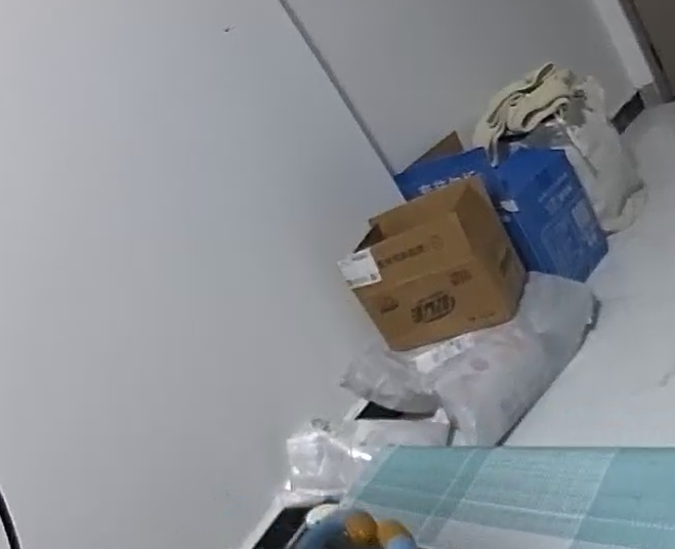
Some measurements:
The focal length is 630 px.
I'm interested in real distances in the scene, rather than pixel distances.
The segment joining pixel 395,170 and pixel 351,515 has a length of 49.3 inches.
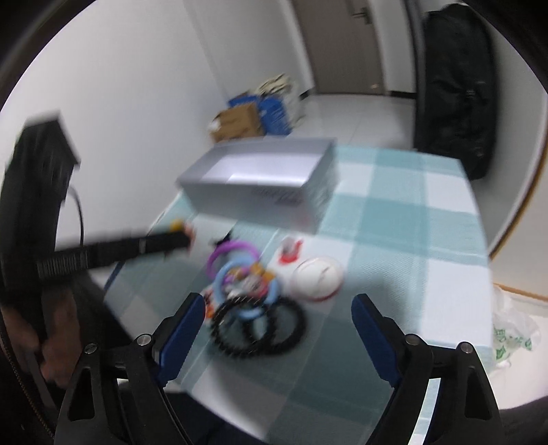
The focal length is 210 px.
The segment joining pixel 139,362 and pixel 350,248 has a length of 7.1 inches.
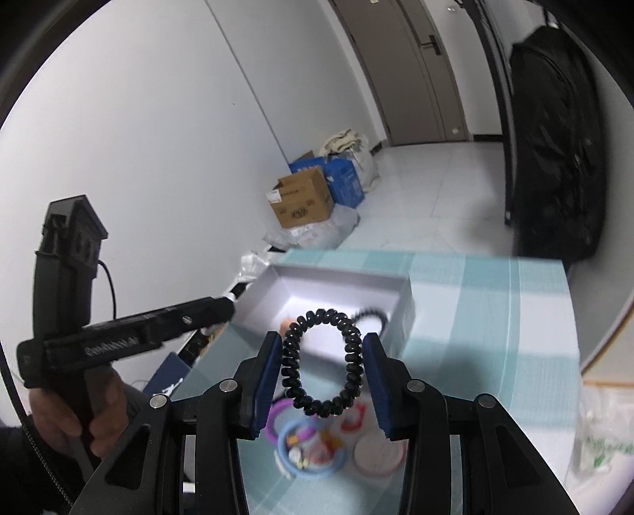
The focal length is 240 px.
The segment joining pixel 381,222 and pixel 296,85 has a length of 42.3 inches.
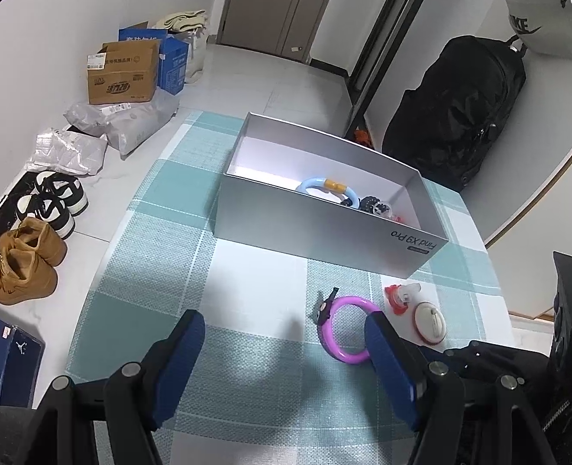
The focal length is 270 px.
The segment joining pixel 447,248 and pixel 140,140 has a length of 38.2 inches.
